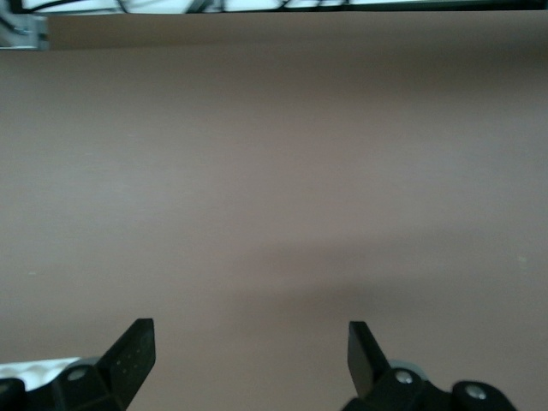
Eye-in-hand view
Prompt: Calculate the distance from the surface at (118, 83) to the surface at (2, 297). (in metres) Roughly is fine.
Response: 0.30 m

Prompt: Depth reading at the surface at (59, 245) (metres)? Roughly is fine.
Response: 0.40 m

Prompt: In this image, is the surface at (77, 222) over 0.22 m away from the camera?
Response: Yes

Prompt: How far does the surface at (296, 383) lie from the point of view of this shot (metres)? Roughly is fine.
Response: 0.42 m

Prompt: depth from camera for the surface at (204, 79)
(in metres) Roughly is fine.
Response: 0.42 m

